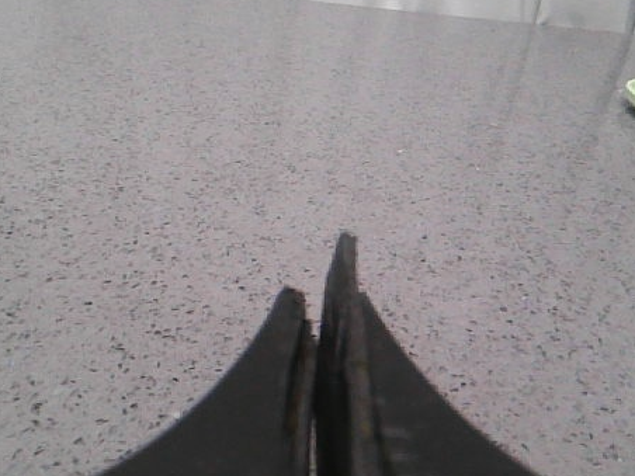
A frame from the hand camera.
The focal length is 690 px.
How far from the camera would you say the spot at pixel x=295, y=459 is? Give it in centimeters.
8.0

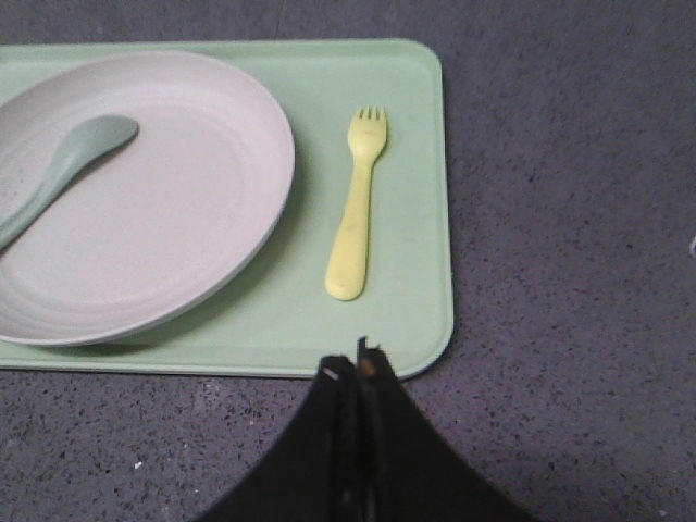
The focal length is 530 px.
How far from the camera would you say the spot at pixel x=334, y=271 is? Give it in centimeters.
30.3

